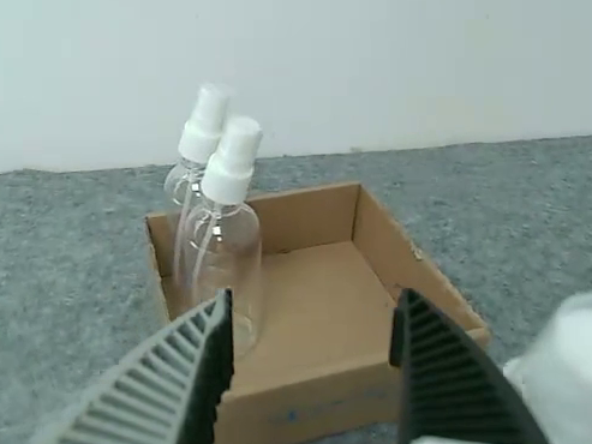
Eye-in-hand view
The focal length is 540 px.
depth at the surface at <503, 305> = 43.1 cm.
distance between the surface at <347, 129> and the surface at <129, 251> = 27.4 cm.
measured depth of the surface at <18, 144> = 53.6 cm.
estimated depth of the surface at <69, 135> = 54.1 cm.
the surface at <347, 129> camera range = 59.9 cm.
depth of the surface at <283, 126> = 58.1 cm.
